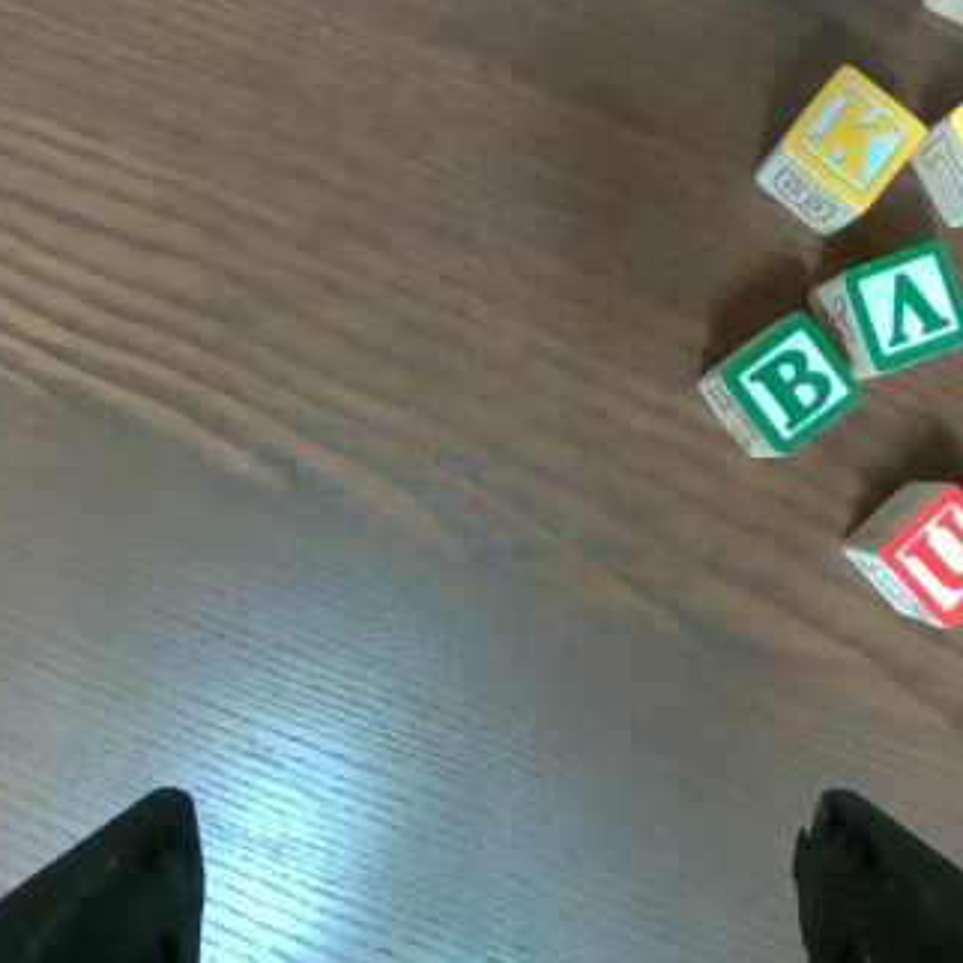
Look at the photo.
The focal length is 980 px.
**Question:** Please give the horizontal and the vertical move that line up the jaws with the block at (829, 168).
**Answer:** Move 93 mm right and 37 mm up.

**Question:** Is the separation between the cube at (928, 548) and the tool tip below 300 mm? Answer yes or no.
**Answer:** yes

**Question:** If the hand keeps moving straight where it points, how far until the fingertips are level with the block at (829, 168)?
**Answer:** 211 mm along the approach axis.

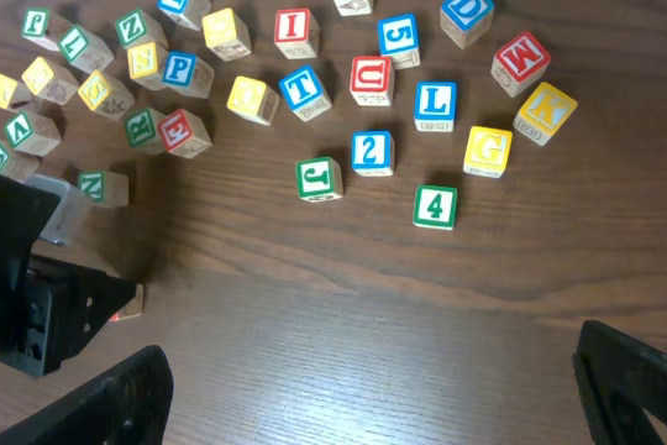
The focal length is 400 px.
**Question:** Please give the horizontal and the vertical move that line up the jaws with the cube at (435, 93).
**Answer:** Move 57 mm right and 32 mm up.

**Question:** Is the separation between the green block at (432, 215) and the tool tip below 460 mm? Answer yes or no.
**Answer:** yes

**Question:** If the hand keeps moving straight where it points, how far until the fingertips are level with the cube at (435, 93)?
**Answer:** 249 mm along the approach axis.

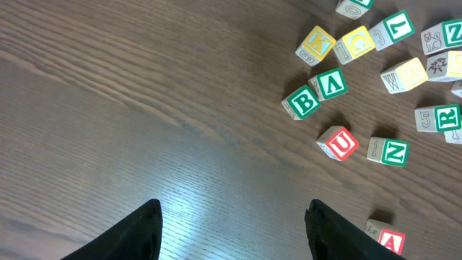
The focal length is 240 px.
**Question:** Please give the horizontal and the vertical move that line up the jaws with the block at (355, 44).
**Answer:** Move 141 mm right and 43 mm up.

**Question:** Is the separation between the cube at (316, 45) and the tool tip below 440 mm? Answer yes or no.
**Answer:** yes

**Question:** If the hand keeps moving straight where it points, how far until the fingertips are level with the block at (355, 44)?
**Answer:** 213 mm along the approach axis.

